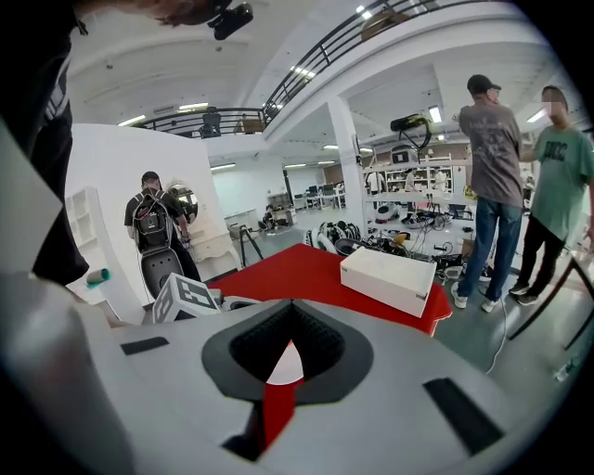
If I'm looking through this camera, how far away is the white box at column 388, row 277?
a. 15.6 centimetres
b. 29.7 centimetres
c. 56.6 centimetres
b
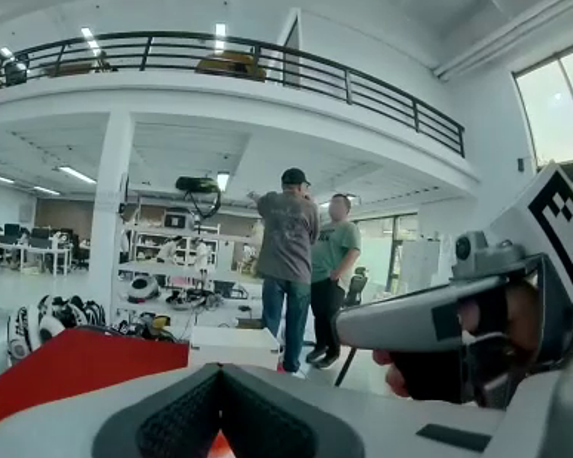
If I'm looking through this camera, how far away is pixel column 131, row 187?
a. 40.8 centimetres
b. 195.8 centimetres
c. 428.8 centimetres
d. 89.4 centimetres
b
